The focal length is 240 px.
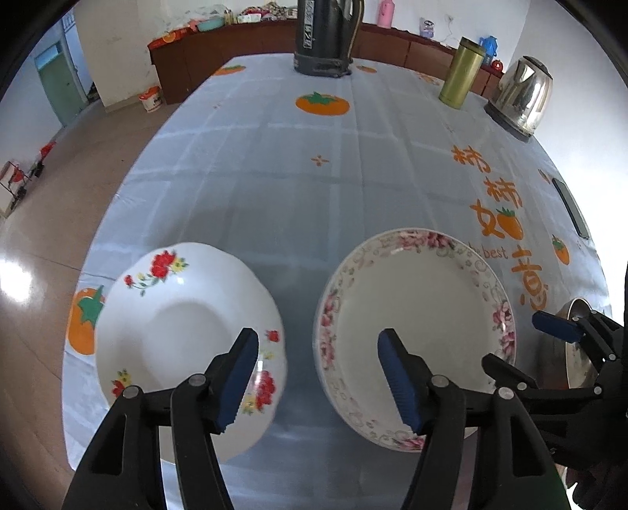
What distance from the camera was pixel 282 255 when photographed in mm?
214

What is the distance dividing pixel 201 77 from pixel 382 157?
2.52 metres

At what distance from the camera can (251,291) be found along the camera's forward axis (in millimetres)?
172

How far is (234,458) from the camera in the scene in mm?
141

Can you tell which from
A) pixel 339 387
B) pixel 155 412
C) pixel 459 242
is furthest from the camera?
pixel 459 242

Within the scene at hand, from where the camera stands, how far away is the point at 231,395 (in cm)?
7.6

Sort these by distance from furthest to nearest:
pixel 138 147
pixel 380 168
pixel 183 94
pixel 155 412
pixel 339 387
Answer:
1. pixel 183 94
2. pixel 138 147
3. pixel 380 168
4. pixel 339 387
5. pixel 155 412

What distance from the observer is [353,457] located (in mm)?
146

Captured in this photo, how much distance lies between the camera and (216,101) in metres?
0.34

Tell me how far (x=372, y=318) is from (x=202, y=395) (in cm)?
13.8

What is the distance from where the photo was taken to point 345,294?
0.18 metres

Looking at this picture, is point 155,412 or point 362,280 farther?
point 362,280

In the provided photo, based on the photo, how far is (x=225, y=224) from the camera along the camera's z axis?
0.740 ft

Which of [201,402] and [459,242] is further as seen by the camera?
[459,242]

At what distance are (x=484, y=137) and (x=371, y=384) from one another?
0.51 meters

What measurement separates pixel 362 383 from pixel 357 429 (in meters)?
0.04

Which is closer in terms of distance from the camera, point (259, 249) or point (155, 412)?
point (155, 412)

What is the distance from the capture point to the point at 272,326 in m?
0.16

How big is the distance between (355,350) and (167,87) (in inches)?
117.60

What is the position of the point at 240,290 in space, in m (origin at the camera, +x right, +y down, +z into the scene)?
(-0.058, 0.016, 0.176)

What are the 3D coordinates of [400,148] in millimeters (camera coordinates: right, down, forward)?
(118, -170, 292)

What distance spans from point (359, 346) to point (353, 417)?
0.178 ft

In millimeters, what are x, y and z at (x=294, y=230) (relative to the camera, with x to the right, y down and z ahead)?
(-21, -38, 226)
